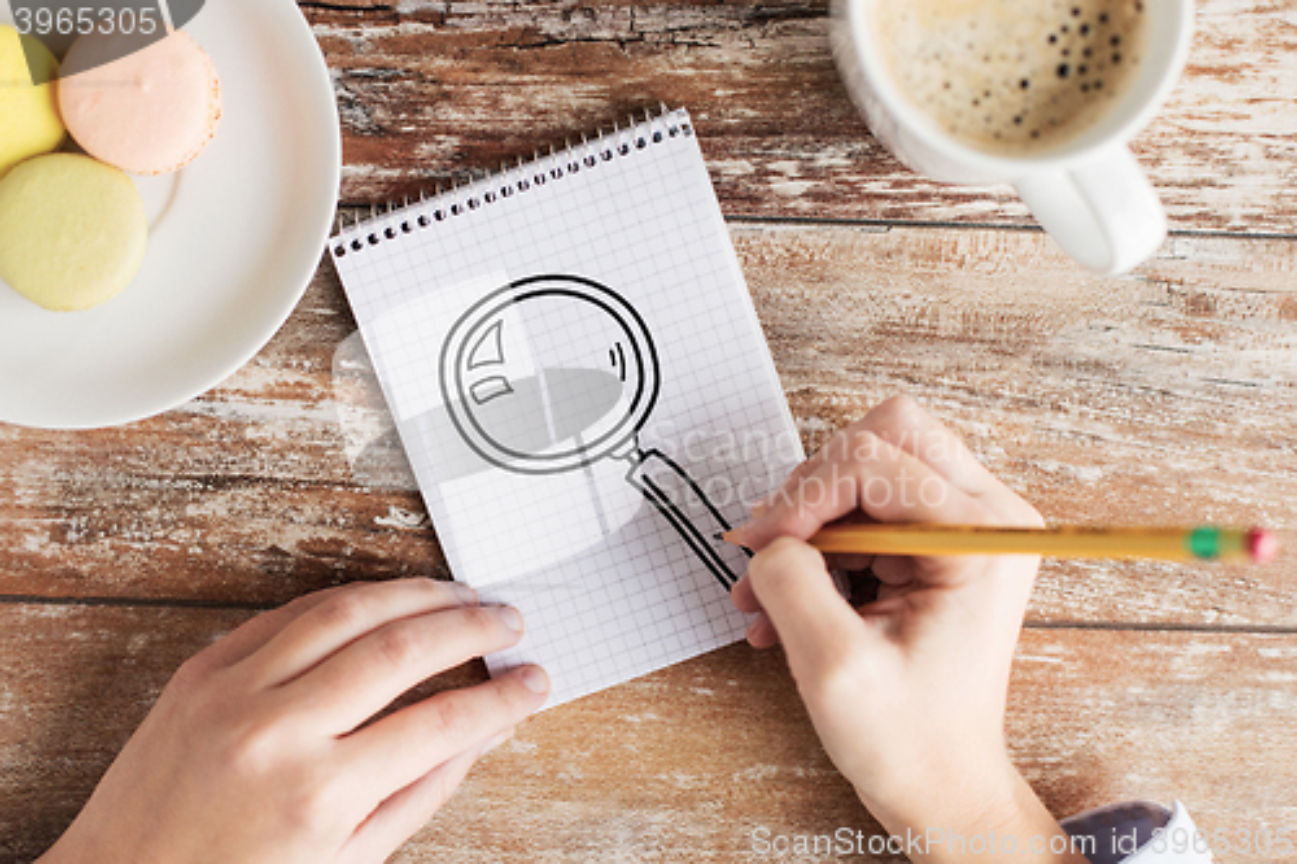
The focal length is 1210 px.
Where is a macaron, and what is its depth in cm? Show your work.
Pixel: (141, 99)
Edge pixels: (60, 84), (219, 118)
Size in the image = √((219 − 60)² + (118 − 84)²) = 163 px
Actual size ≈ 4.5 cm
Distance from the camera = focal length × actual size ÷ size in the image = 1210 × 4.5 ÷ 163 = 33.4 cm
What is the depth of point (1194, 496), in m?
0.373
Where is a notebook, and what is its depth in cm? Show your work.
Pixel: (579, 395)
Edge pixels: (527, 167), (642, 670)
Size in the image = √((642 − 527)² + (670 − 167)²) = 516 px
Actual size ≈ 15.9 cm
Distance from the camera = focal length × actual size ÷ size in the image = 1210 × 15.9 ÷ 516 = 37.3 cm
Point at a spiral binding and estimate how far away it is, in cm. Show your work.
Pixel: (509, 182)
Edge pixels: (330, 245), (688, 118)
Size in the image = √((688 − 330)² + (245 − 118)²) = 380 px
Actual size ≈ 11.5 cm
Distance from the camera = focal length × actual size ÷ size in the image = 1210 × 11.5 ÷ 380 = 36.6 cm
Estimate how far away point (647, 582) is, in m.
0.371
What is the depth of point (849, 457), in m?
0.329
